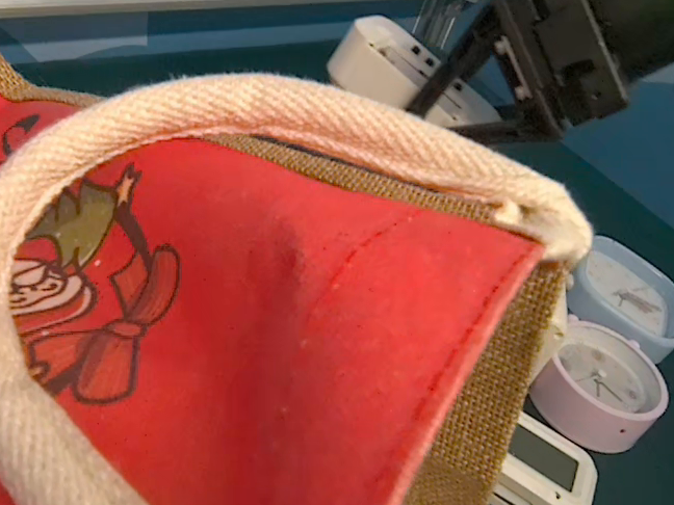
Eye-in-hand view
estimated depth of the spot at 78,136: 14 centimetres.
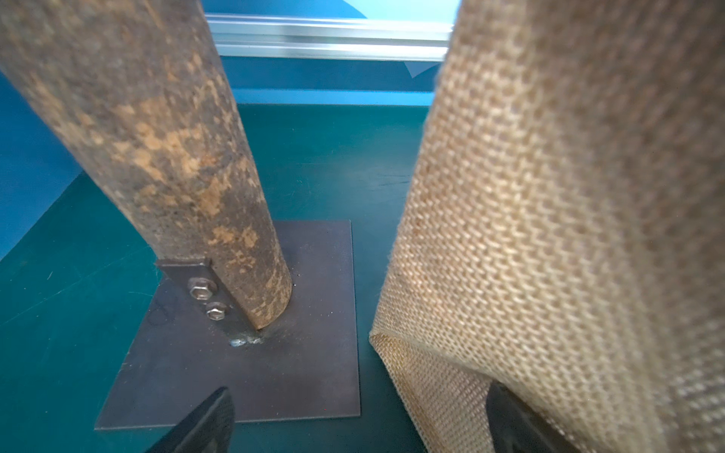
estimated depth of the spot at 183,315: 17 centimetres.
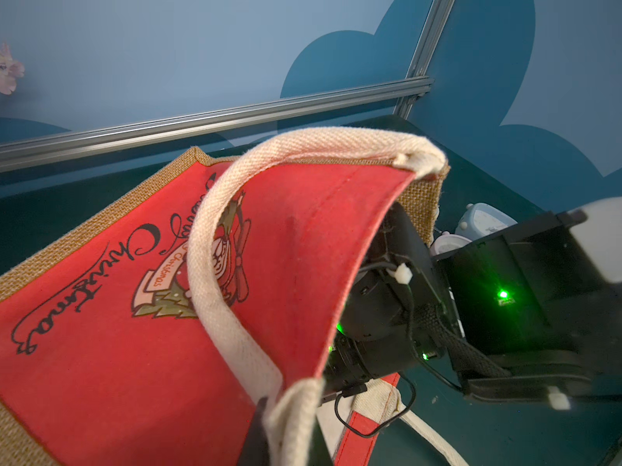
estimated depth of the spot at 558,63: 54 centimetres.
